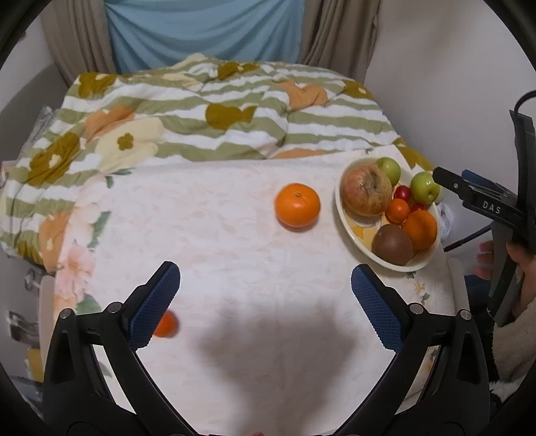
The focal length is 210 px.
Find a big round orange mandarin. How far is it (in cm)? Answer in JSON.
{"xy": [298, 205], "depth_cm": 24.5}
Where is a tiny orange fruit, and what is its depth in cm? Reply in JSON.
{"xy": [165, 325], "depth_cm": 17.4}
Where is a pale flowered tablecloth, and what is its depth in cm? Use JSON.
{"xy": [217, 268], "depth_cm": 23.9}
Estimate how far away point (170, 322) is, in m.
0.183
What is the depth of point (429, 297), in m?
0.219
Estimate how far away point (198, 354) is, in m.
0.180
